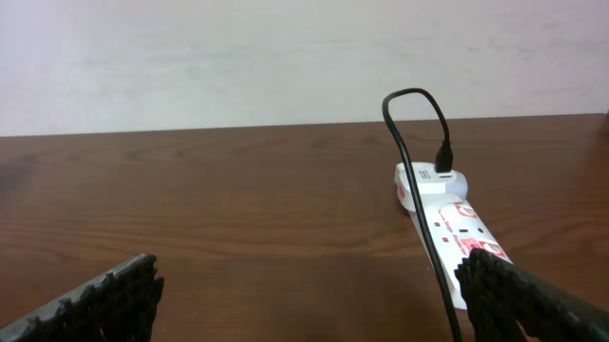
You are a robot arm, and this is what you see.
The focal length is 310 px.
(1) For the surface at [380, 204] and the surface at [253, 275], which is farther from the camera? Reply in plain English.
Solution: Between the surface at [380, 204] and the surface at [253, 275], the more distant from the lens is the surface at [380, 204].
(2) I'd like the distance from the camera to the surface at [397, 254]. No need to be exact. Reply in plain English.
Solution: The depth of the surface at [397, 254] is 0.31m.
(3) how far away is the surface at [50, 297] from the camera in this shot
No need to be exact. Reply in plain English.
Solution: From where the picture was taken, the surface at [50, 297] is about 0.30m away.
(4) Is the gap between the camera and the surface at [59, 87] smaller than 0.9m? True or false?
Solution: true
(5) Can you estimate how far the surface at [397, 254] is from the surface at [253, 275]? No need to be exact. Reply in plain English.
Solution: Taking depth into account, the surface at [253, 275] and the surface at [397, 254] are 0.15m apart.
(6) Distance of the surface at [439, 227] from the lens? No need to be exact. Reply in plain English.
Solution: The distance from the camera to the surface at [439, 227] comes out to 0.31m.
